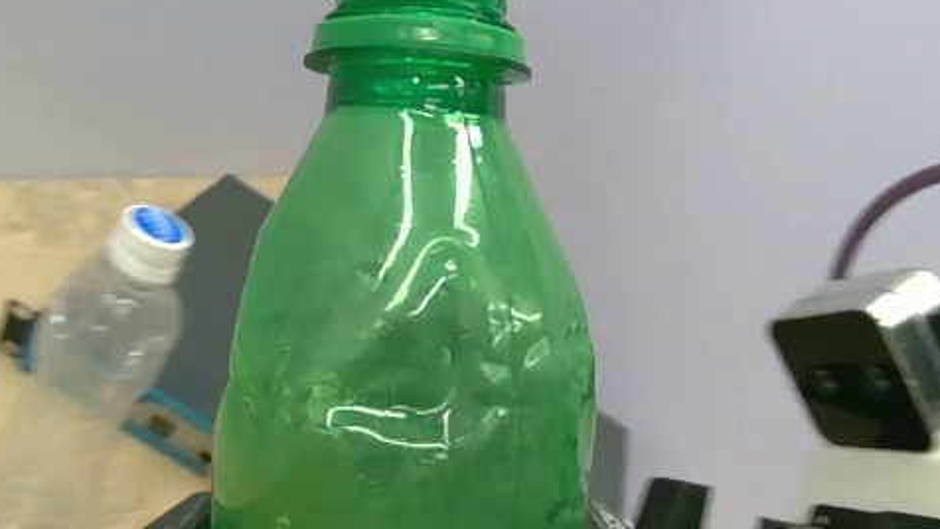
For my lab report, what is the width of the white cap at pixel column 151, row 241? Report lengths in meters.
0.030 m
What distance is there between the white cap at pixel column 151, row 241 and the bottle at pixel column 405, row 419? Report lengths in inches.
11.4 in
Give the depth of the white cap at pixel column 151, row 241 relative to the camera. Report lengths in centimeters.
36.5 cm
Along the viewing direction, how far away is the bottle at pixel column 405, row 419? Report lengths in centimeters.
10.9 cm
